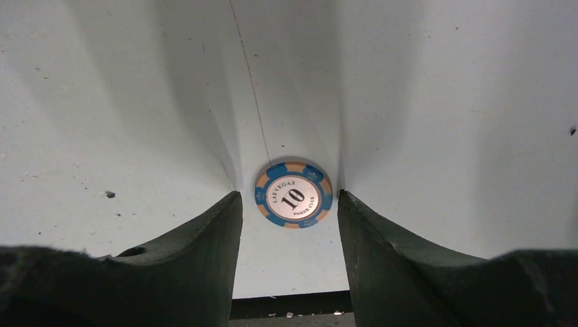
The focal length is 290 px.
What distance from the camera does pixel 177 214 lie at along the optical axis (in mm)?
166

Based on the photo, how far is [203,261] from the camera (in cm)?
8.1

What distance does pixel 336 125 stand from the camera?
133 millimetres

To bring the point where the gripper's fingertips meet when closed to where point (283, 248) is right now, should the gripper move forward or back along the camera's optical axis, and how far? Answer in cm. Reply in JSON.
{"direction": "forward", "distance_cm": 2.3}

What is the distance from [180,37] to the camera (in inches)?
4.74

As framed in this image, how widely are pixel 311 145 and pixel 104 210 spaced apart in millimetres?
128

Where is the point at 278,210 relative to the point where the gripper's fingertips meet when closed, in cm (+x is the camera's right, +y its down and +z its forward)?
(-0.6, 0.7, 0.7)

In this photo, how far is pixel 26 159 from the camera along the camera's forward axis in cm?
15.7

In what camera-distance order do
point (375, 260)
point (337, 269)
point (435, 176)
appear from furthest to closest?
point (337, 269)
point (435, 176)
point (375, 260)

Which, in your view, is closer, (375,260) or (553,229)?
(375,260)

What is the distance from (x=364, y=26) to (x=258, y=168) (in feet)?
0.259

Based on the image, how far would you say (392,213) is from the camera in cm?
15.3

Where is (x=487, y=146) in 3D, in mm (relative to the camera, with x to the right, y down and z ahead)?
(89, -8, 131)

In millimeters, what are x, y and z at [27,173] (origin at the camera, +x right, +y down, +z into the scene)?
(-147, 5, 162)

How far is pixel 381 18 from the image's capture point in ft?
0.363

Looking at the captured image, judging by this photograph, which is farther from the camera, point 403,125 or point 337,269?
point 337,269

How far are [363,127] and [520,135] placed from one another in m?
0.069

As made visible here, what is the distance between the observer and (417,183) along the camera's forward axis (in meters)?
0.144

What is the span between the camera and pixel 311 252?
0.172 metres

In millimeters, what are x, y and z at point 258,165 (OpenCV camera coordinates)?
(-16, 1, 147)

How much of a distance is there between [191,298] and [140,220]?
0.118m

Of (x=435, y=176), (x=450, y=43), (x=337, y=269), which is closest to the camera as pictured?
(x=450, y=43)

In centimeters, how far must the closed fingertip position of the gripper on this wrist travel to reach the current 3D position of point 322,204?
1.7

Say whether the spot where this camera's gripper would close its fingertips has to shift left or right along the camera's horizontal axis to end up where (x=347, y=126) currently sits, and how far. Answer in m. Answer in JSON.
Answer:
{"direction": "right", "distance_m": 0.026}

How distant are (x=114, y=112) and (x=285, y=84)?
3.29 inches

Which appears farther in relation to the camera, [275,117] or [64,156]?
[64,156]
